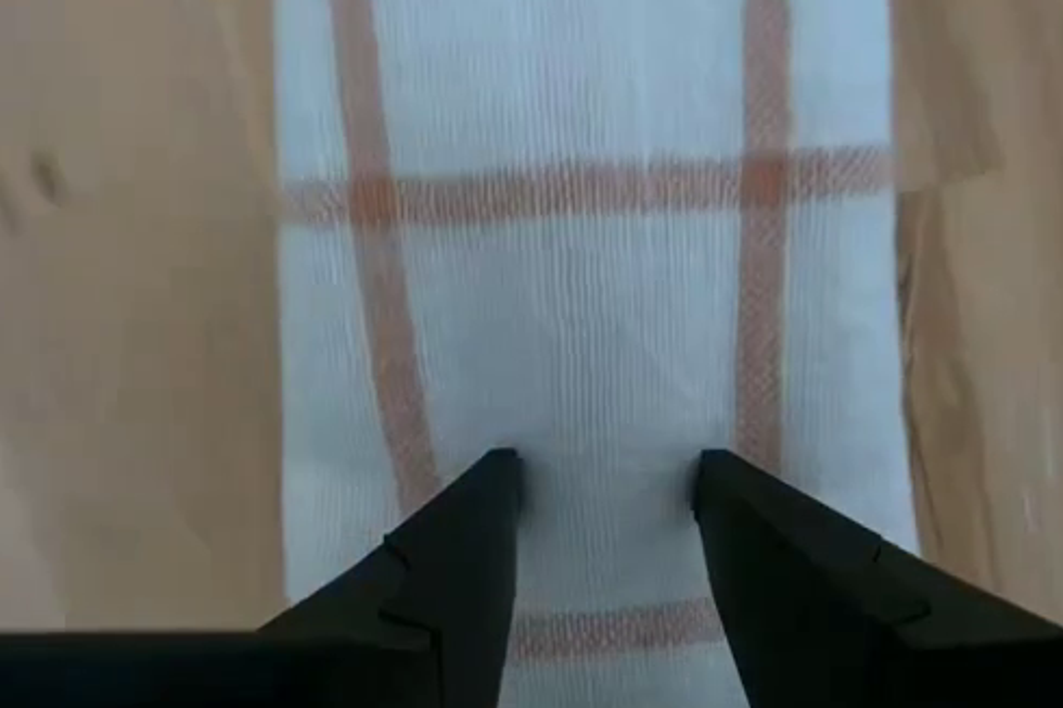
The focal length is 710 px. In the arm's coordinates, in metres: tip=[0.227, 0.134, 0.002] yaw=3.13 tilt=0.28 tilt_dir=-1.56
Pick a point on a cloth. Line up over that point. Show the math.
Cloth: pixel (595, 385)
Going straight down, the gripper lands at: (609, 472)
Error right in the image ≈ -0.002 m
Error up in the image ≈ 0.014 m
Image right, in the arm's axes = (cos(yaw), sin(yaw)) = (cos(3.13), sin(3.13)) = (-1.000, 0.012)
Image up, in the arm's axes = (-sin(yaw), cos(yaw)) = (-0.012, -1.000)
Move = error right × image right + error up × image up = -0.002 × (-1.000, 0.012) + 0.014 × (-0.012, -1.000) = (0.002, -0.014) m
New position = tip + move = (0.227, 0.134) + (0.002, -0.014) = (0.229, 0.120) m
Distance to move = √(0.002² + (-0.014)²) = 0.014 m
Lined up before the move (within 0.02 m)? 0.014 < 0.02, so yes
